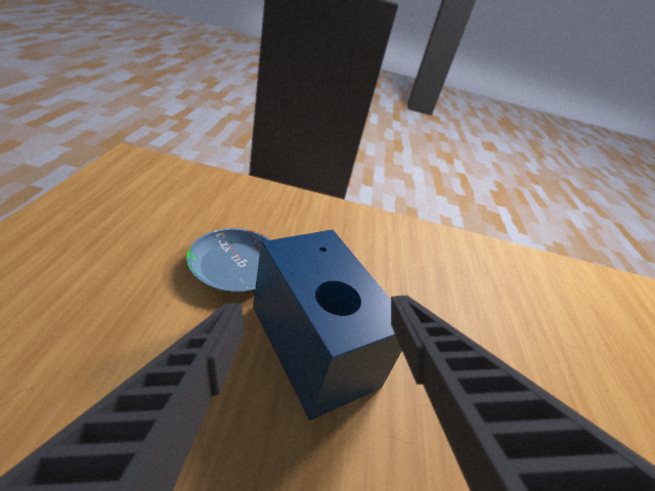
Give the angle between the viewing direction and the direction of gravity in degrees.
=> approx. 53 degrees
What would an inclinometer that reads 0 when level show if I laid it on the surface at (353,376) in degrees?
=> approx. 90 degrees
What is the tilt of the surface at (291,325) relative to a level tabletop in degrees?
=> approx. 90 degrees
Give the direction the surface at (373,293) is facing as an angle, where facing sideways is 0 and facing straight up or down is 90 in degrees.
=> approx. 90 degrees
